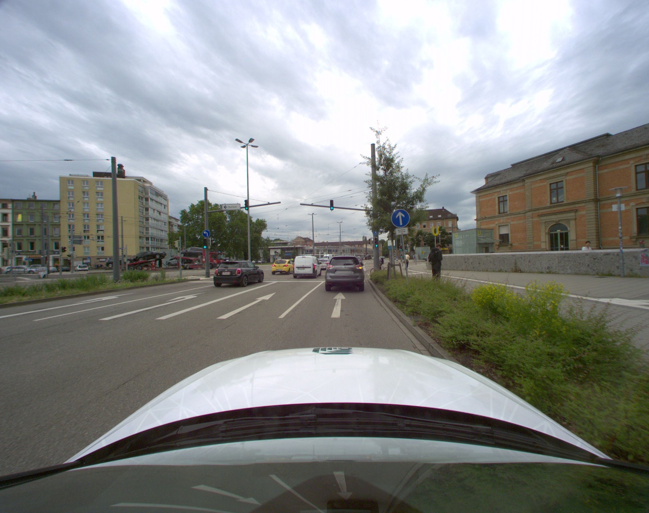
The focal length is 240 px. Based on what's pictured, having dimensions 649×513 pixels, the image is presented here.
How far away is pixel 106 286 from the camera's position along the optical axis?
38.7 feet

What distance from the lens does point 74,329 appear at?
534 cm

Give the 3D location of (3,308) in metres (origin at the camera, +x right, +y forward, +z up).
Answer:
(-10.09, 7.53, -1.64)

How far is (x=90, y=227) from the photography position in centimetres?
6021

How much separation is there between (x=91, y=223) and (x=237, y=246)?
35.2m

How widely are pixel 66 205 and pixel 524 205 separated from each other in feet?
307

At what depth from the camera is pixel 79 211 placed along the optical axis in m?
59.8

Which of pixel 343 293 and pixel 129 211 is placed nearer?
pixel 343 293

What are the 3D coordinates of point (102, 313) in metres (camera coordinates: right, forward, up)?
(-6.31, 6.74, -1.61)

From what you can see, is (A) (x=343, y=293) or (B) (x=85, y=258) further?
(B) (x=85, y=258)

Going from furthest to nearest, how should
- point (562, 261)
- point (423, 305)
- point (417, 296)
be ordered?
point (562, 261) > point (417, 296) > point (423, 305)

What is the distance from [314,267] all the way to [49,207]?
3089 inches

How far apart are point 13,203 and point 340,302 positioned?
9009 centimetres

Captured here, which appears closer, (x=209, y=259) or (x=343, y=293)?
(x=343, y=293)

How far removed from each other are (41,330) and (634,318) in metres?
12.2

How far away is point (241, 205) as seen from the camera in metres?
19.6

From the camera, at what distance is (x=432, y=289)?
685 centimetres

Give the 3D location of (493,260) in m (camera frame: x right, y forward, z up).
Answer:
(12.17, 17.95, -0.40)

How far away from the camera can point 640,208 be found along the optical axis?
2619cm

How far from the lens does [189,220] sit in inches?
2946

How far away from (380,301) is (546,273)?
41.1ft

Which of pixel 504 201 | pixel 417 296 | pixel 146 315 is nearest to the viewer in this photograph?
pixel 417 296

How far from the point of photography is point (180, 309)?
7.39m
